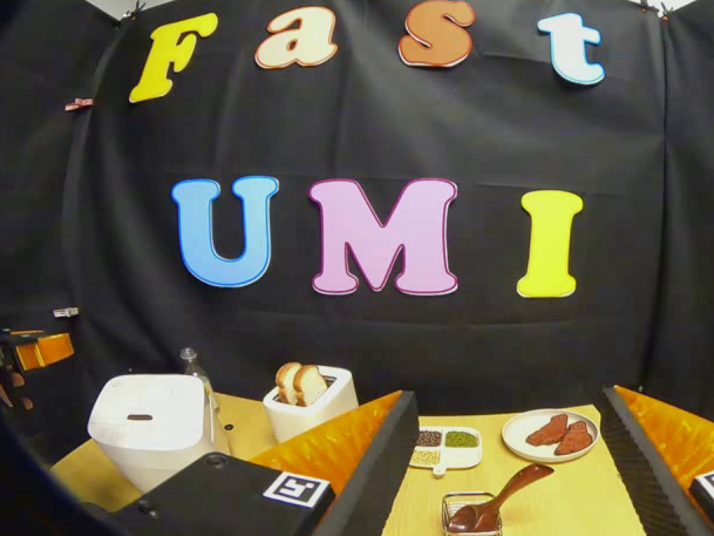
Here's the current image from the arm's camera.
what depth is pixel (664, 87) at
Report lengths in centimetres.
71.8cm
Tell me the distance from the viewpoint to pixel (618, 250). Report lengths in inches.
31.7in
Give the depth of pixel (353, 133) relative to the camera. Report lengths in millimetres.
903mm
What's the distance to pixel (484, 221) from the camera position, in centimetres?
86.4cm
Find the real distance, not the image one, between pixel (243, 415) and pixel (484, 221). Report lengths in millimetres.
857mm
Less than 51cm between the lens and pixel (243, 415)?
no
